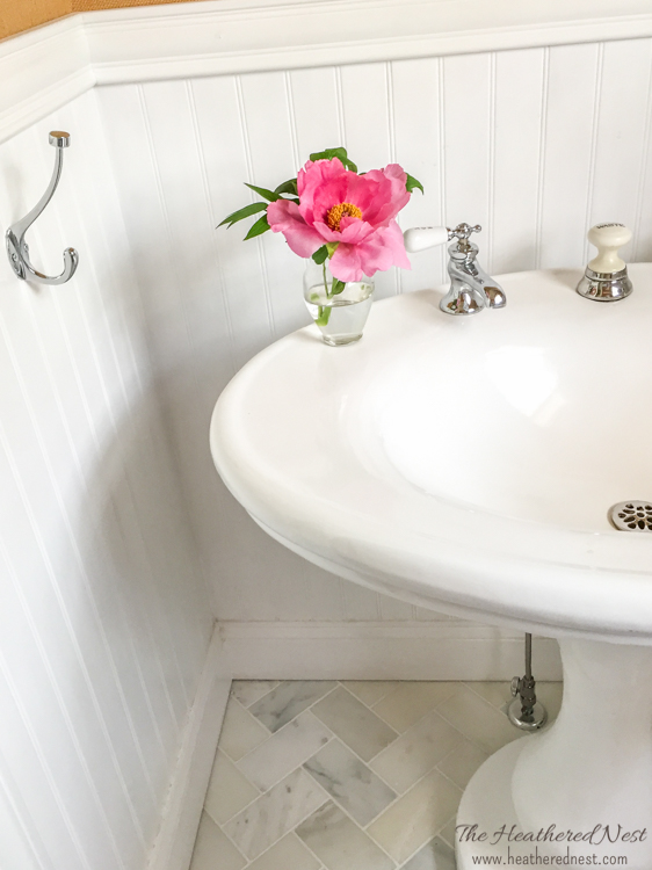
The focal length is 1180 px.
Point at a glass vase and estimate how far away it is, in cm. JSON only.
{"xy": [337, 304], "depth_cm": 113.9}
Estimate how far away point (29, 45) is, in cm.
109.9
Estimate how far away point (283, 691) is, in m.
1.652
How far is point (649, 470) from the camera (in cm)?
112.2
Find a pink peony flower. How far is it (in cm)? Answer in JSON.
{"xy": [346, 217], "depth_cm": 107.3}
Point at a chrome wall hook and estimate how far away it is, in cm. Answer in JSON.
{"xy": [28, 220], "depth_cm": 106.5}
